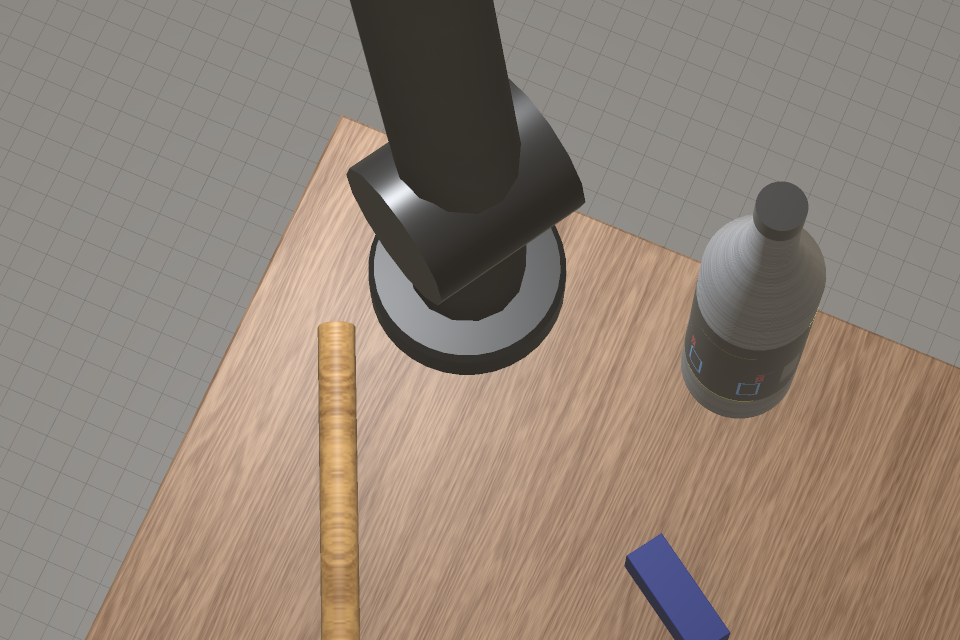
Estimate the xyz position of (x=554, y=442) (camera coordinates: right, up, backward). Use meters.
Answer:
(0.049, -0.081, -1.892)

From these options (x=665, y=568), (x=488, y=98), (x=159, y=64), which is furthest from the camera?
(x=159, y=64)

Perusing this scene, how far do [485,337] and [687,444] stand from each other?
5.96 inches

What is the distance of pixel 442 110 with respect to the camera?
1.60 meters

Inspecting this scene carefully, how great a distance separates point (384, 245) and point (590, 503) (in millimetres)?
231

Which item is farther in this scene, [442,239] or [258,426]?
[258,426]

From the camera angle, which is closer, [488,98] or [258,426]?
[488,98]

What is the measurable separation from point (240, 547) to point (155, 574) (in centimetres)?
5.8

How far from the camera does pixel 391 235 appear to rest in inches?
68.82

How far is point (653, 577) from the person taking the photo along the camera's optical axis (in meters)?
1.83

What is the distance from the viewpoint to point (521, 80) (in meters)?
2.71

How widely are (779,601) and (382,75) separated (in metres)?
0.49

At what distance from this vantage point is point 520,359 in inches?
74.98

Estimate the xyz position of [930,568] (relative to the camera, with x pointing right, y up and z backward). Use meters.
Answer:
(0.293, -0.162, -1.865)

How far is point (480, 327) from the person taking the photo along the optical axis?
188.0 centimetres

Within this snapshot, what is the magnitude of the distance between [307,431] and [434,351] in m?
0.10

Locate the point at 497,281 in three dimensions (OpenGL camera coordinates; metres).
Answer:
(0.011, 0.024, -1.822)

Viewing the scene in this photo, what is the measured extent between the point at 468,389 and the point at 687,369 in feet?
0.48

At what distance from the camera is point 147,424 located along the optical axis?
8.547 ft

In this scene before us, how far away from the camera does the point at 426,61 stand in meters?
1.55

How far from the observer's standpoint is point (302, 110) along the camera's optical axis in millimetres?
2700

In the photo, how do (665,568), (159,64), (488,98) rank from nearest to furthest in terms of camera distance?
1. (488,98)
2. (665,568)
3. (159,64)
